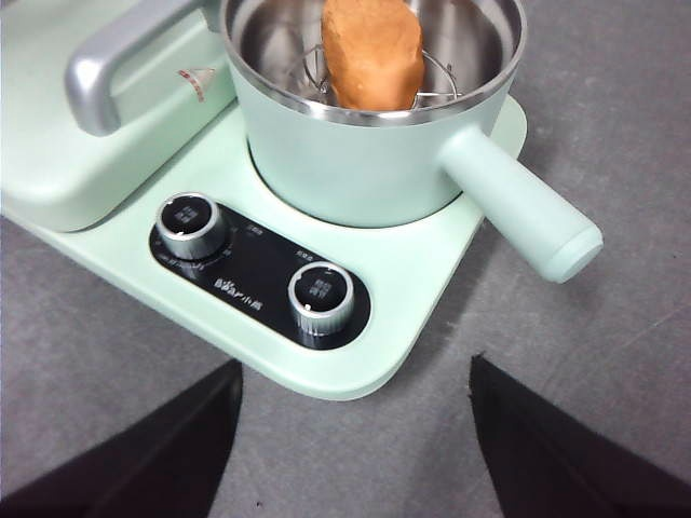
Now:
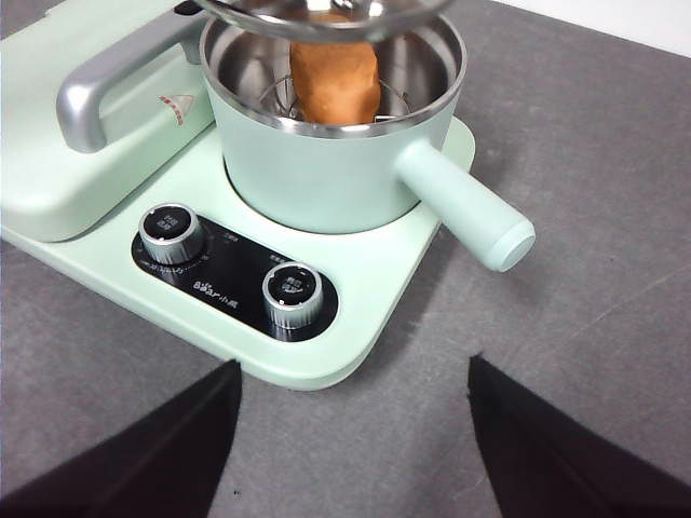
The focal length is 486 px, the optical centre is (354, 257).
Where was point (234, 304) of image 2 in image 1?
[258, 306]
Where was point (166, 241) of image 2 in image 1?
[185, 235]
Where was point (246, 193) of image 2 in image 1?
[272, 181]
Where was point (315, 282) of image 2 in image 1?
[346, 286]
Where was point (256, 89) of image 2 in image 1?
[283, 60]
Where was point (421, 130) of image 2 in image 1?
[472, 115]
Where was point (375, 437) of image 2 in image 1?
[406, 450]
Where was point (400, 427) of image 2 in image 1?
[434, 440]
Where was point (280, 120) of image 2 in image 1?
[308, 105]
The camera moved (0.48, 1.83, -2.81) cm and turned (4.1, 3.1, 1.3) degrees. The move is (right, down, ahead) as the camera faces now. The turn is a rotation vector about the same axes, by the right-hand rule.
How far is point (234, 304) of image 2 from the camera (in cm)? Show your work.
In image 1: (258, 306)
Lens distortion: small
With the camera's turn undone = (258, 306) rotated by (-4.1, -3.1, -1.3) degrees = (231, 345)
Disparity in y = 345 - 304 = 41 px
Pixels from centre = 345 - 257 = 88 px
Depth = (focal length * move down - pixels from centre * move ahead) / disparity = (486 * 1.83 - 88 * (-2.81)) / 41 = (889.38 - (-247.28)) / 41 = 1136.66 / 41 = 27.7 cm
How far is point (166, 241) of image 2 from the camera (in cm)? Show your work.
In image 1: (185, 235)
Lens distortion: small
With the camera's turn undone = (185, 235) rotated by (-4.1, -3.1, -1.3) degrees = (155, 274)
Disparity in y = 274 - 241 = 33 px
Pixels from centre = 274 - 257 = 17 px
Depth = (focal length * move down - pixels from centre * move ahead) / disparity = (486 * 1.83 - 17 * (-2.81)) / 33 = (889.38 - (-47.77)) / 33 = 937.15 / 33 = 28.4 cm
